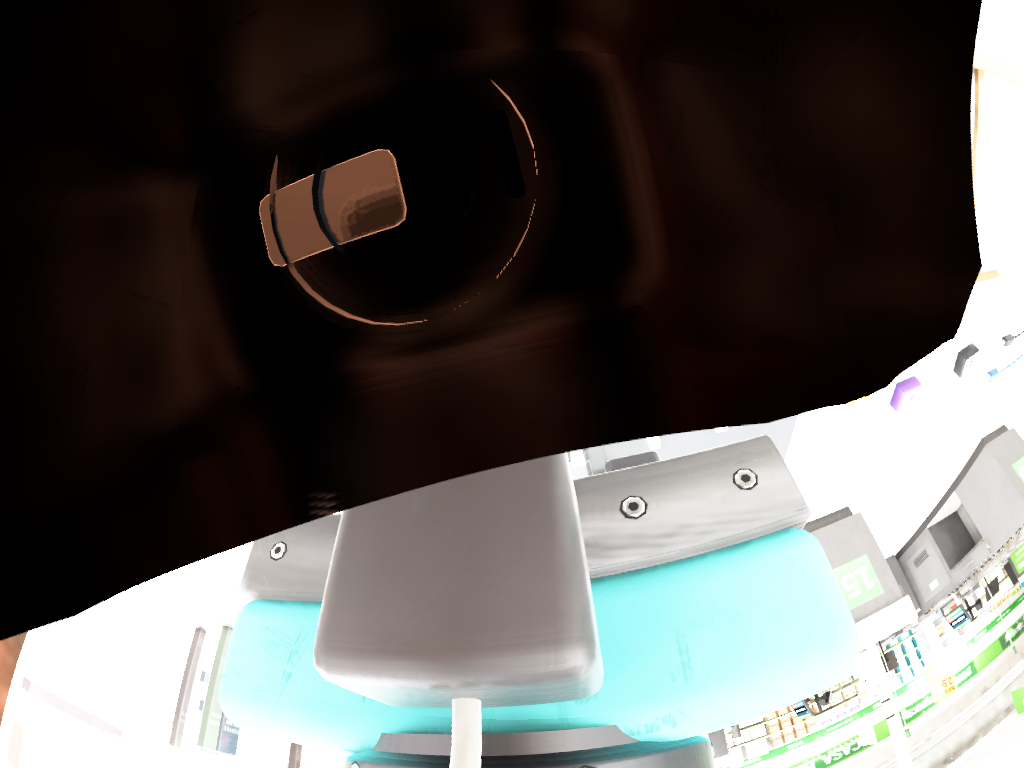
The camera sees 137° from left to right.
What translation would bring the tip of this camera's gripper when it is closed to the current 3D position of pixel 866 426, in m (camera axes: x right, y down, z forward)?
(0.386, 0.062, 0.191)

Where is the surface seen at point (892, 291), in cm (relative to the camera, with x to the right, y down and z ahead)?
(1.8, -0.4, 1.4)

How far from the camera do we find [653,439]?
0.263 meters

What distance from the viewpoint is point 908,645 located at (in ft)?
18.564

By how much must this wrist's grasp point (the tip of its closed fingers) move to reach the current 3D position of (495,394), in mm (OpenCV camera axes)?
(2, 17, -124)

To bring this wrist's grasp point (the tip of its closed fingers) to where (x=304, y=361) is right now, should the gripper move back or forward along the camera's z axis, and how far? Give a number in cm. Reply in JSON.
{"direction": "back", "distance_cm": 9.7}

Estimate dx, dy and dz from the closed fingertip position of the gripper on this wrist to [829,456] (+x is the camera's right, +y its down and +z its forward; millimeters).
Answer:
(1711, 406, 1677)

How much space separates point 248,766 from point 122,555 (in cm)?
832.3

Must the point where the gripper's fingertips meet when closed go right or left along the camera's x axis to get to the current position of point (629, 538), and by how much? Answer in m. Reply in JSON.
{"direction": "right", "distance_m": 0.022}

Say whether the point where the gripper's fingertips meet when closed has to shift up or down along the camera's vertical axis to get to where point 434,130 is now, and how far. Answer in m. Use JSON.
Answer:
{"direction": "up", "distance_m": 0.020}

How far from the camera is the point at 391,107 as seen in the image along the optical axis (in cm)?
5.0

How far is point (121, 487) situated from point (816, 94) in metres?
0.063

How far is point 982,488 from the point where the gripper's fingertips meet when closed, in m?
4.520

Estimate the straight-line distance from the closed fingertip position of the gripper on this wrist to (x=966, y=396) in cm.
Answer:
73.1

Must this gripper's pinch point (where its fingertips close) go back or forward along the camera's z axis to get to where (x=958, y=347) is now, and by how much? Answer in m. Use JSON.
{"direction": "forward", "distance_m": 0.128}

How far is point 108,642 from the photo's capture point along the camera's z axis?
3.279 metres

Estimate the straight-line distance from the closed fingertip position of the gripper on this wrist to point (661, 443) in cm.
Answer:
16.9

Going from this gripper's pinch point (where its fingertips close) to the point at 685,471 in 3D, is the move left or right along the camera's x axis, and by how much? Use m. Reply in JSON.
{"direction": "right", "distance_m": 0.034}

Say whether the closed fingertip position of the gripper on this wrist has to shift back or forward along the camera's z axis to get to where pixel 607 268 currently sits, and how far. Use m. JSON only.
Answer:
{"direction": "back", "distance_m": 0.102}

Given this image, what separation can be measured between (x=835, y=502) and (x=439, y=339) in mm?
3109
